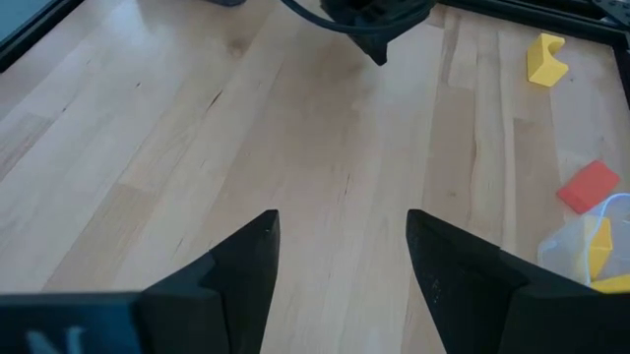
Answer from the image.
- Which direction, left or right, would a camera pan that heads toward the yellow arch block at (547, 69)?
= right
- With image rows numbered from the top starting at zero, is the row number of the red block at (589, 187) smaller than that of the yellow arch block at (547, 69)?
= no
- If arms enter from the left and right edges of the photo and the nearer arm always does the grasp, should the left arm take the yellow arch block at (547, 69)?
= no
